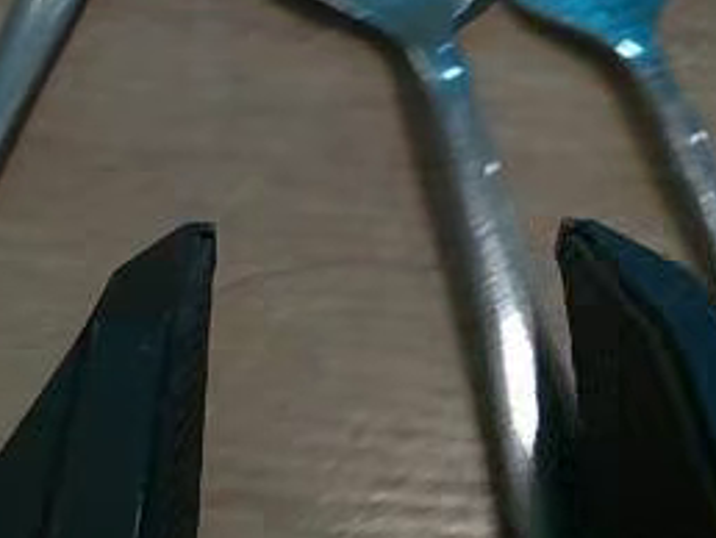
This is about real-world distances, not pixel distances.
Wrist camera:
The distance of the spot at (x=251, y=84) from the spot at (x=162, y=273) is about 5.0 centimetres.
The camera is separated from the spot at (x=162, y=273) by 9.2 centimetres.
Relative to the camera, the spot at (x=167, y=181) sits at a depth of 12.8 centimetres.
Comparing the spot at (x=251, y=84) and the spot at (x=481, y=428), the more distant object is the spot at (x=251, y=84).
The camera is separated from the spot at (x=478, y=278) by 12.2 centimetres.
